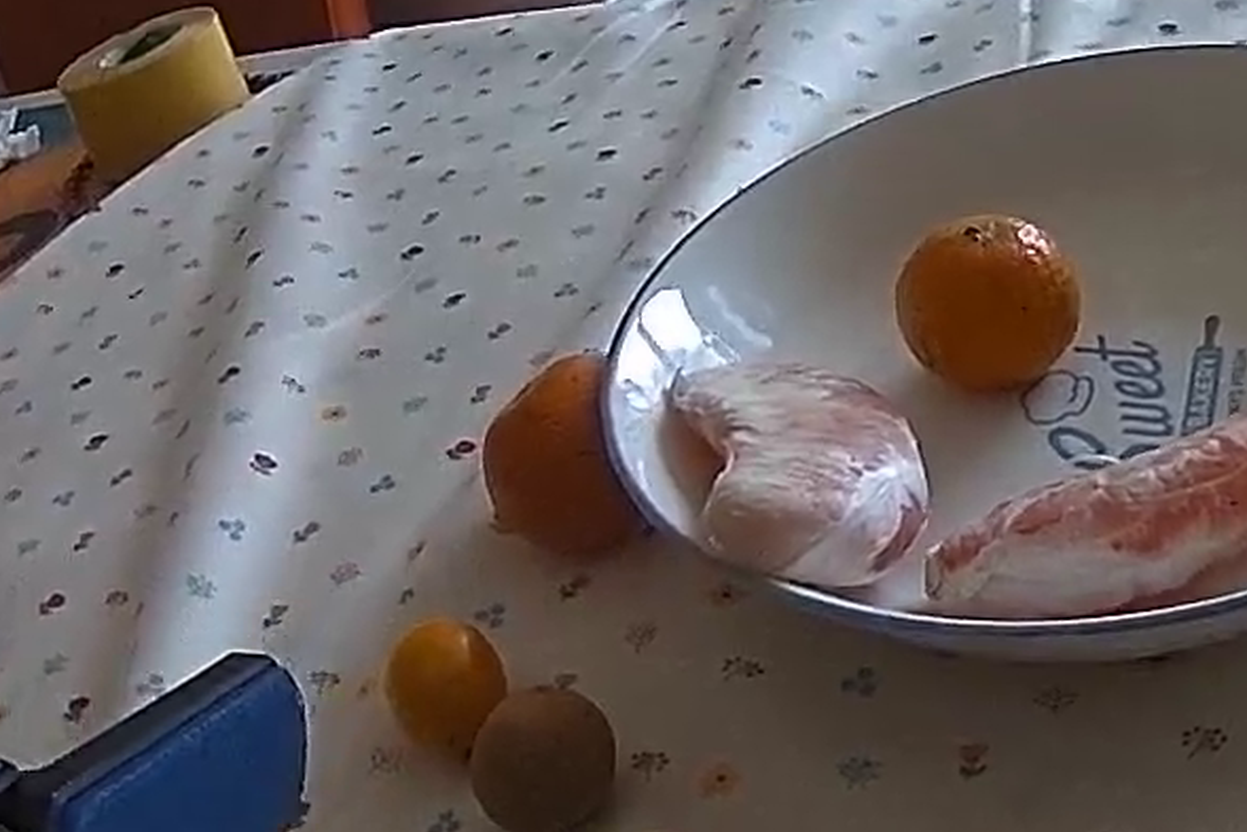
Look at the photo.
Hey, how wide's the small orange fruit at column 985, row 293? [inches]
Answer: 1.6 inches
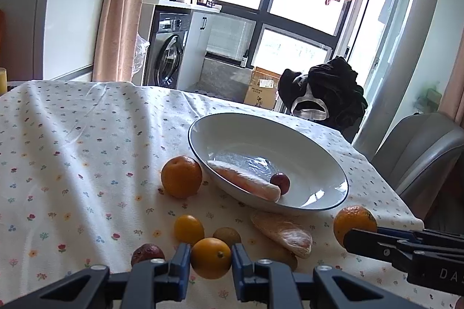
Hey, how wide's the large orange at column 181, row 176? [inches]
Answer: 1.6 inches
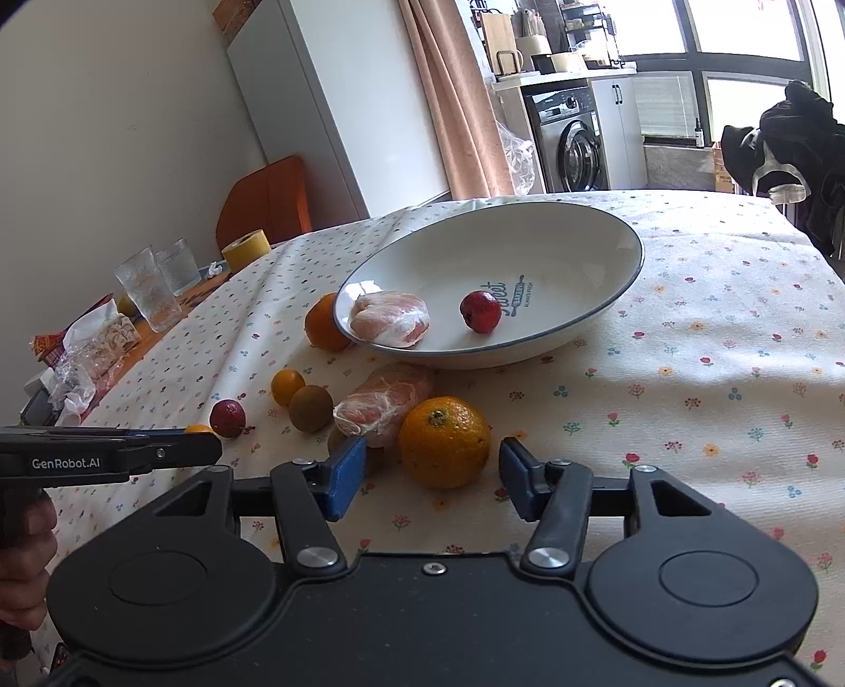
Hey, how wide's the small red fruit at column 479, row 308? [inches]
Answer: 0.9 inches
